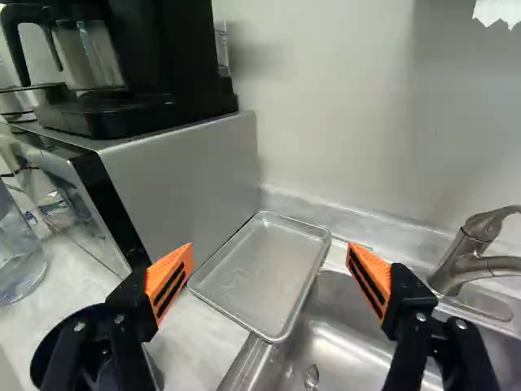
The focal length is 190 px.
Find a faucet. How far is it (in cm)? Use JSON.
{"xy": [461, 265], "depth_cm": 34.6}
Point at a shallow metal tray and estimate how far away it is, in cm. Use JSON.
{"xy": [257, 278], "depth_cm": 44.5}
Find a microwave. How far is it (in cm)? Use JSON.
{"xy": [133, 199], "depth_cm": 26.7}
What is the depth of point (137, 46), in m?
0.292
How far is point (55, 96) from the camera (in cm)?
40.5
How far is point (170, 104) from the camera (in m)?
0.309
